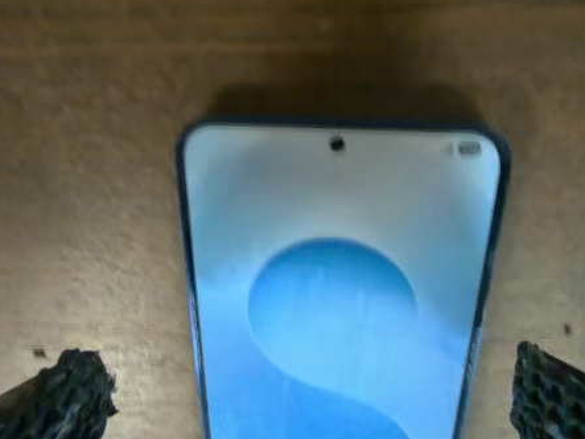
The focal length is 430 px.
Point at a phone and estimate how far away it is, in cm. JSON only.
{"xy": [341, 213], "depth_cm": 10.3}
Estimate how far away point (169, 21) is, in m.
0.101
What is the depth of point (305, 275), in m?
0.110
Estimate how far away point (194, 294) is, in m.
0.117
